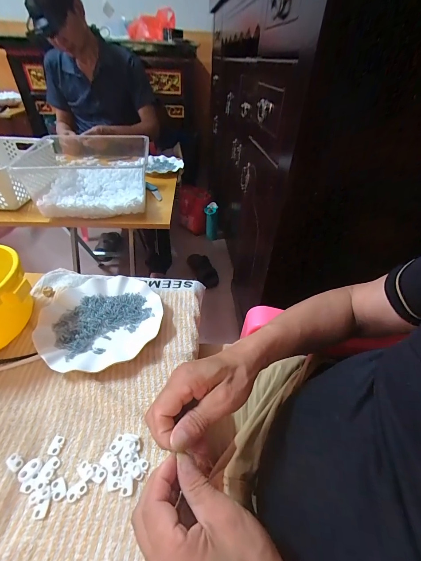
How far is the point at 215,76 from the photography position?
4.547ft

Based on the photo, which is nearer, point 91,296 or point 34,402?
point 34,402

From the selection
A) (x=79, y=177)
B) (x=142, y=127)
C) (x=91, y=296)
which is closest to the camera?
(x=91, y=296)

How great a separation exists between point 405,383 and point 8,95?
2.510 meters

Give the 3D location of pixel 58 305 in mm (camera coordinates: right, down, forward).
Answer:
(-244, 40, 420)

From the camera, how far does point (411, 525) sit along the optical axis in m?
0.189

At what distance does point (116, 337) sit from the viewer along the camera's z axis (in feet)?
1.328

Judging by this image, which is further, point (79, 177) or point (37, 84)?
point (37, 84)

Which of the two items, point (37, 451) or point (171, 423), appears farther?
point (37, 451)

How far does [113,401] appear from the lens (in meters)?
0.330

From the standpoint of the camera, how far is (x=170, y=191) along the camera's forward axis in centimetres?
87.7

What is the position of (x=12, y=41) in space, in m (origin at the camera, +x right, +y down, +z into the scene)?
(-0.853, -1.027, 1.122)

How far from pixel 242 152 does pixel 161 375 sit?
999 mm

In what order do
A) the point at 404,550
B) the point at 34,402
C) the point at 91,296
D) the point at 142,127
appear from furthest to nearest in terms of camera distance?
the point at 142,127 > the point at 91,296 > the point at 34,402 > the point at 404,550

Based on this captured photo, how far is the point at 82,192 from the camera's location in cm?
76.0

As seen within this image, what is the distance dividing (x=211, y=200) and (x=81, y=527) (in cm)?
147.7

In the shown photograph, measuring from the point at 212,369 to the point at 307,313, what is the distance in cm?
18.1

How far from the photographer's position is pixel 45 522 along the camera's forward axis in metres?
0.247

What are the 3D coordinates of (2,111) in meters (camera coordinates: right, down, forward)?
(-1.414, -1.146, 1.773)

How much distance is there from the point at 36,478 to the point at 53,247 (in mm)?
1504

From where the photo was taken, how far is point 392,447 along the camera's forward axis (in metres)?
0.212

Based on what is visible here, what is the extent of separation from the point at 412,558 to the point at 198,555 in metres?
0.150

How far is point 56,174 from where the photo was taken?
0.758 meters
